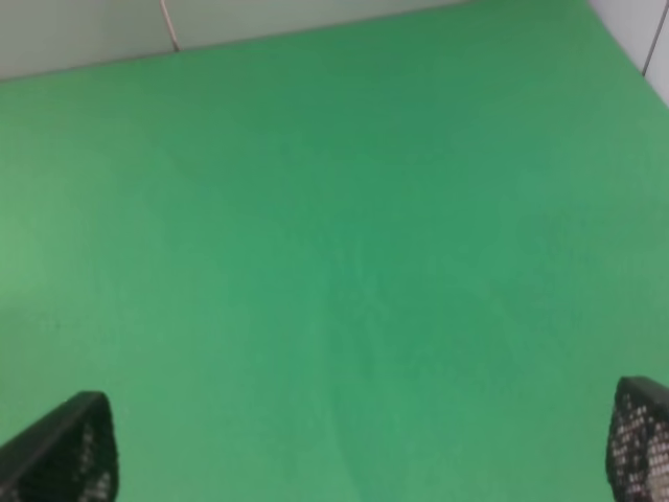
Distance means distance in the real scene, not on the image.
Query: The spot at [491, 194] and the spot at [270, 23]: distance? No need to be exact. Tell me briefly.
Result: Just about 13 inches.
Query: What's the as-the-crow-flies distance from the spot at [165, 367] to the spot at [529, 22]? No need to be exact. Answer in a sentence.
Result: I get 19 inches.
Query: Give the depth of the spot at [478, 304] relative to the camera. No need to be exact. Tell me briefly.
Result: Depth: 17 inches.
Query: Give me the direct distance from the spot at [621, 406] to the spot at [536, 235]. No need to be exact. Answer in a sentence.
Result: It comes to 14 inches.
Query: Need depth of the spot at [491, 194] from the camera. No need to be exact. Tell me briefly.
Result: Looks like 19 inches.
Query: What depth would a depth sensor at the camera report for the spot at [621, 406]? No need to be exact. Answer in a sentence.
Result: I'd say 4 inches.
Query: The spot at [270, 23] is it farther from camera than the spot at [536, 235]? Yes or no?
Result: yes
